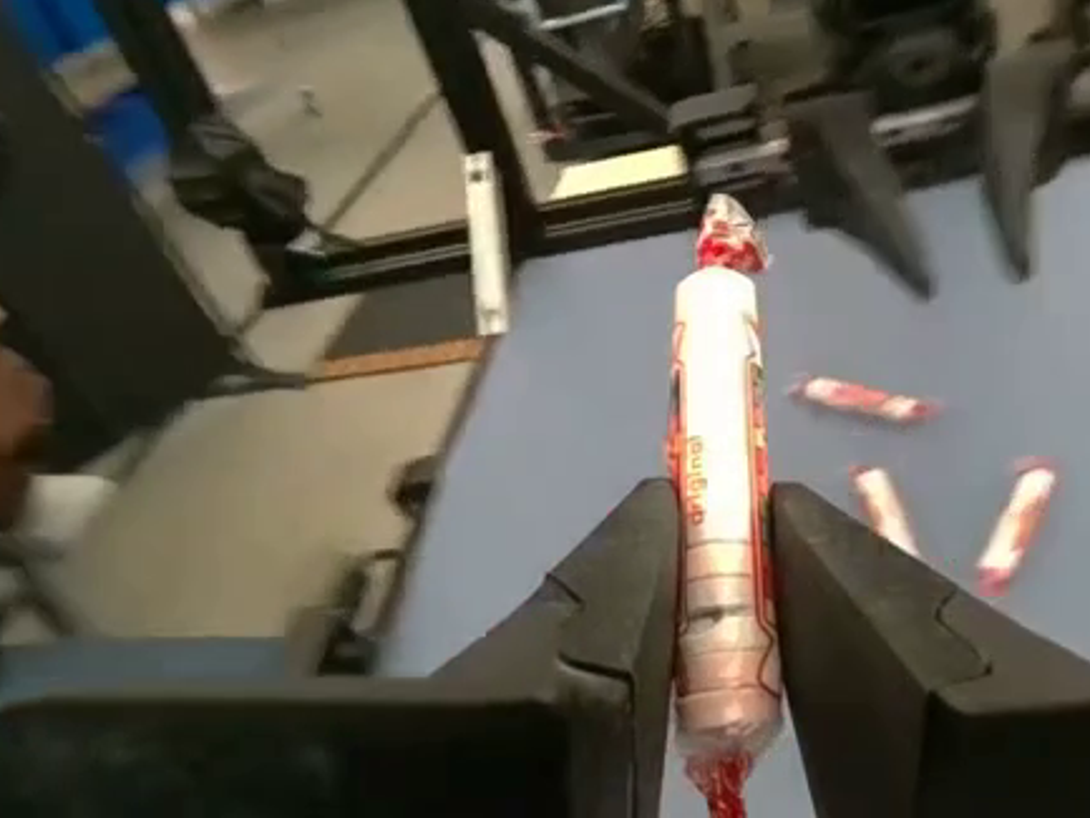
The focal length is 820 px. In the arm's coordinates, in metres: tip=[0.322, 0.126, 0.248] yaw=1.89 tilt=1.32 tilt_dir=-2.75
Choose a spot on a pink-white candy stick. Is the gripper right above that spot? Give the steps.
Pink-white candy stick: pixel (718, 476)
Going straight down, the gripper lands at: (731, 506)
Offset right in the picture: about 0.000 m
Offset up in the picture: about -0.002 m
Picture right, in the arm's axes = (cos(yaw), sin(yaw)) = (cos(1.89), sin(1.89)) = (-0.314, 0.949)
Picture up, in the arm's axes = (-sin(yaw), cos(yaw)) = (-0.949, -0.314)
Move = offset right * picture right + offset up * picture up = 0.000 * (-0.314, 0.949) + (-0.002) * (-0.949, -0.314) = (0.002, 0.001) m
Goal = tip + move = (0.322, 0.126) + (0.002, 0.001) = (0.324, 0.127) m
Length of the move = sqrt(0.002^2 + 0.001^2) = 0.002 m
Lined up (within 0.02 m)? 0.002 < 0.02, so yes
